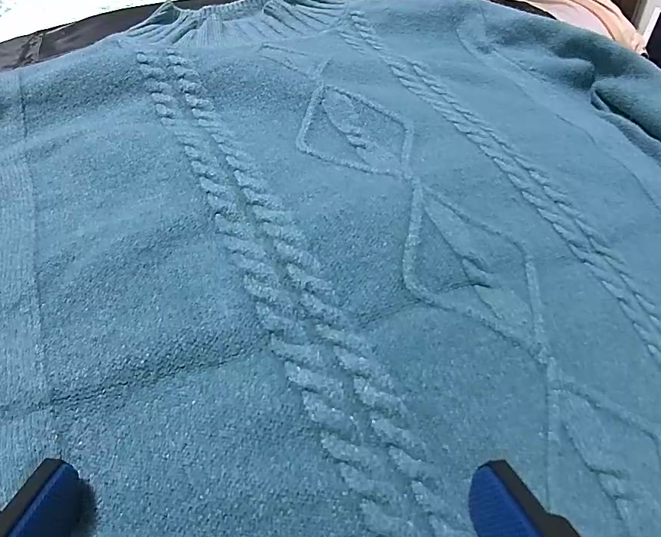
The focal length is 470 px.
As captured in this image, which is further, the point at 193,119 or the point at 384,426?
the point at 193,119

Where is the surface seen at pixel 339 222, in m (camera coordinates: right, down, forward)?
(0.003, -0.015, 0.158)

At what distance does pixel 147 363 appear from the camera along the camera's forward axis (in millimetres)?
115

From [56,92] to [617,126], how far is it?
327mm

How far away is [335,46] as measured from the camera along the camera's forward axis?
0.858 ft

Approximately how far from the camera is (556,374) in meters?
0.128

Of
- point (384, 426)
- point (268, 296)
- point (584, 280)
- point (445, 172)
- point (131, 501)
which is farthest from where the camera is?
point (445, 172)

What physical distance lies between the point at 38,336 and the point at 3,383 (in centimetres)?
1.8

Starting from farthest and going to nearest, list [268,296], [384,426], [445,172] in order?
[445,172] > [268,296] > [384,426]

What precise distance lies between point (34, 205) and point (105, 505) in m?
0.118

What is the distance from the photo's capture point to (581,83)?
0.948ft

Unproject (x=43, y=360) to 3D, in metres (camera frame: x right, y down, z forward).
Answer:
(-0.079, 0.024, 0.110)

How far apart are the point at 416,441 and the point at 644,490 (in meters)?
0.077

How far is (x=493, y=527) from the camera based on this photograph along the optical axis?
8.8 cm

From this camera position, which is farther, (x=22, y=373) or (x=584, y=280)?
(x=584, y=280)

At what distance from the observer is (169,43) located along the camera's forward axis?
247 mm

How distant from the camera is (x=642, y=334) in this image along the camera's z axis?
0.145 m

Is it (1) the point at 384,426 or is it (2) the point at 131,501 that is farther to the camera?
(1) the point at 384,426

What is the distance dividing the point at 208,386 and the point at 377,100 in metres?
0.164

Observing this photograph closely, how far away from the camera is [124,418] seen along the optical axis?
0.104 metres

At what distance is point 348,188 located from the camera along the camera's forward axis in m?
0.170

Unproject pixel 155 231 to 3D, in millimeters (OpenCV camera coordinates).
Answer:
(-57, -13, 146)

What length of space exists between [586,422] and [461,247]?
71 millimetres
